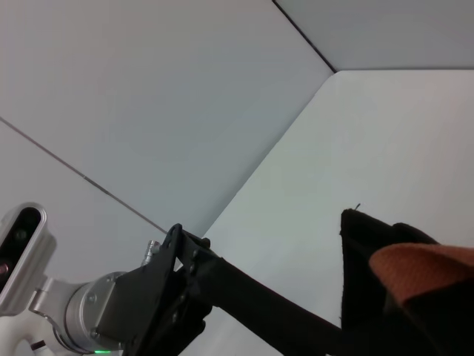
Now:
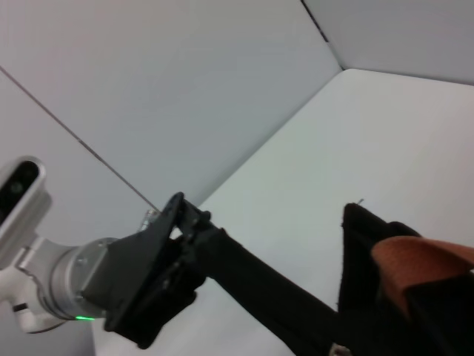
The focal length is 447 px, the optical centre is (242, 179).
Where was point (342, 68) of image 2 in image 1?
[333, 71]
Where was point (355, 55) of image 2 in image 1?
[343, 56]
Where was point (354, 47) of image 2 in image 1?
[341, 49]
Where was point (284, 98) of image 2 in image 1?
[279, 108]
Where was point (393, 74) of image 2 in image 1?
[383, 71]
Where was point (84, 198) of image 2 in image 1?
[94, 232]
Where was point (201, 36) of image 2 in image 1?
[189, 59]
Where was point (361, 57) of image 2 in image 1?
[349, 58]
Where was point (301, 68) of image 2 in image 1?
[292, 77]
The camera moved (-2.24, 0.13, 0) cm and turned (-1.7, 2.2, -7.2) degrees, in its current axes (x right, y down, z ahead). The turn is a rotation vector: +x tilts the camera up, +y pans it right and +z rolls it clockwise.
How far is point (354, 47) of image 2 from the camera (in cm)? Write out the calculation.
Match in image 1: (341, 49)
Lens distortion: small
Without the rotation = (341, 49) rotated by (1.7, -2.2, 7.2) degrees = (340, 48)
Disparity in x = 340 - 354 = -14 px
Pixels from centre = 340 - 242 = 98 px
Depth = (focal length * move right - pixels from centre * move ahead) / disparity = (447 * (-2.24) - 98 * 0) / (-14) = (-1001.28 - 0) / (-14) = -1001.28 / (-14) = 71.5 cm
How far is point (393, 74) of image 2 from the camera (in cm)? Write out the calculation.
Match in image 1: (383, 71)
Lens distortion: small
Without the rotation = (383, 71) rotated by (1.7, -2.2, 7.2) degrees = (378, 76)
Disparity in x = 378 - 393 = -15 px
Pixels from centre = 378 - 242 = 136 px
Depth = (focal length * move right - pixels from centre * move ahead) / disparity = (447 * (-2.24) - 136 * 0) / (-15) = (-1001.28 - 0) / (-15) = -1001.28 / (-15) = 66.8 cm
